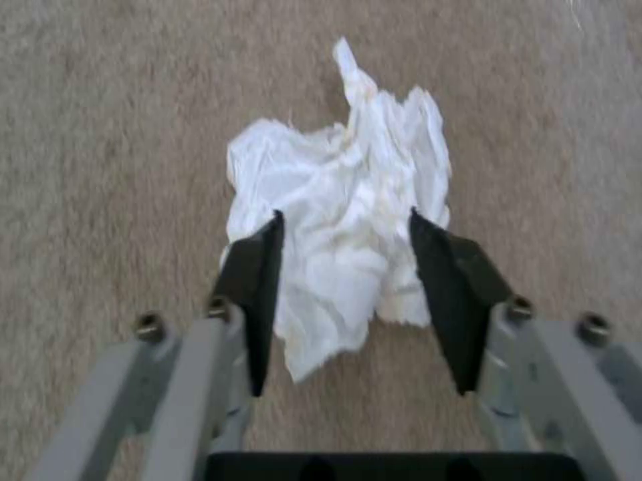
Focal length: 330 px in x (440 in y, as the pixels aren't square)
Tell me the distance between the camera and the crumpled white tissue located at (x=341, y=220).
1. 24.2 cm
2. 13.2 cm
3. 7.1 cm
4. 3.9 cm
2
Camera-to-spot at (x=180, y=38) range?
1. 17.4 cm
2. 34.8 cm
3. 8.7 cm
1
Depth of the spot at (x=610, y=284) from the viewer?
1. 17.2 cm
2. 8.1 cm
1
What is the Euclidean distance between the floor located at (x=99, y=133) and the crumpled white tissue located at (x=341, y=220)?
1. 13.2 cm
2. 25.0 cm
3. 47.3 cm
1
